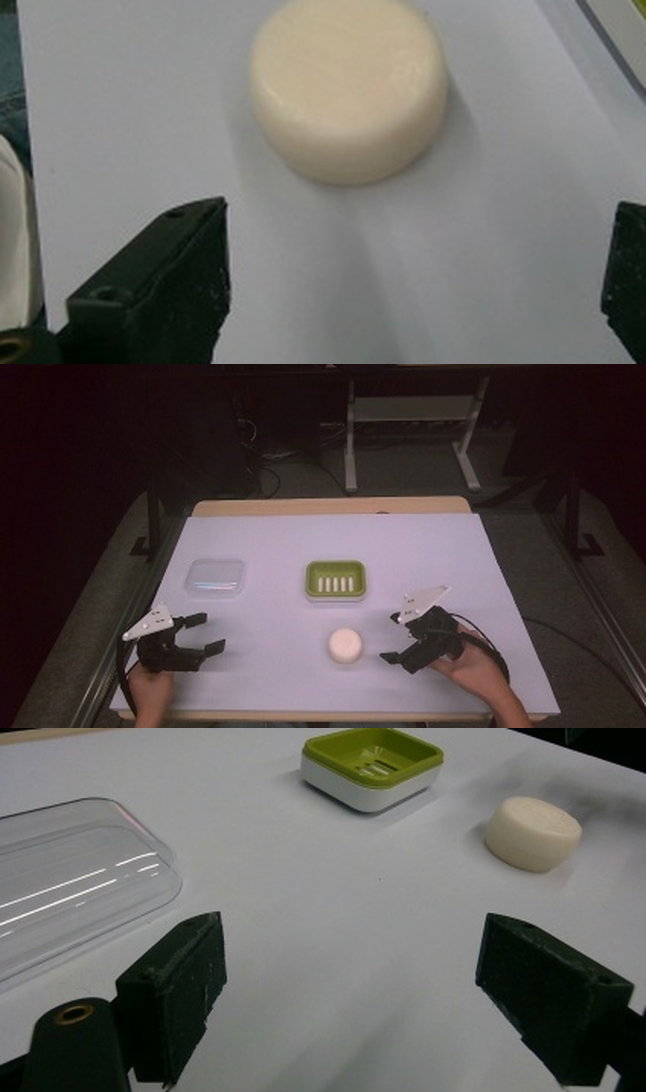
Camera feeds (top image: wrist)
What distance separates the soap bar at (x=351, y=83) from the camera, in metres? 0.153 m
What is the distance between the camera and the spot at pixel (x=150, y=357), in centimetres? 6.7 cm
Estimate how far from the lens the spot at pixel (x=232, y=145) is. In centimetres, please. 19.1 cm
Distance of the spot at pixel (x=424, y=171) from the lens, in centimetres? 18.1 cm
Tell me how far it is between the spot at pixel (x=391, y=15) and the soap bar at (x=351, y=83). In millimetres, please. 30 mm
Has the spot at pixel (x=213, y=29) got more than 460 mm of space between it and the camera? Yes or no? no
